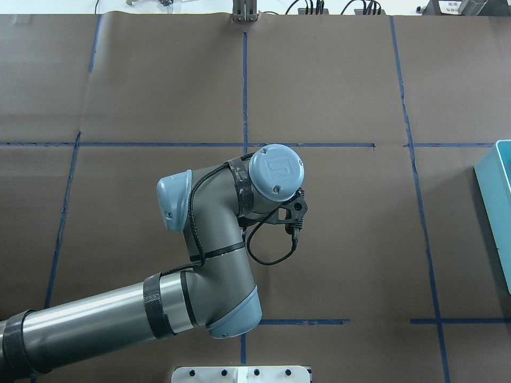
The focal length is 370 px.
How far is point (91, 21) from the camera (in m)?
1.03
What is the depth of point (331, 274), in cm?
79.1
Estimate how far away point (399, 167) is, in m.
0.89
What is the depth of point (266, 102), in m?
0.94
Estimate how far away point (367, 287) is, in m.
0.79
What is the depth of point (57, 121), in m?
0.92
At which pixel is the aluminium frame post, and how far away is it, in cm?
(244, 8), 99.1 cm
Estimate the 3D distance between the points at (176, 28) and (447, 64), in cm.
73.0
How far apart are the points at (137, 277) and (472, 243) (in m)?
0.73
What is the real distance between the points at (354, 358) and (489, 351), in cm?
26.9
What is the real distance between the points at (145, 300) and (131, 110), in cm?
60.0
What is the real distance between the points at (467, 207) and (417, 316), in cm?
28.1
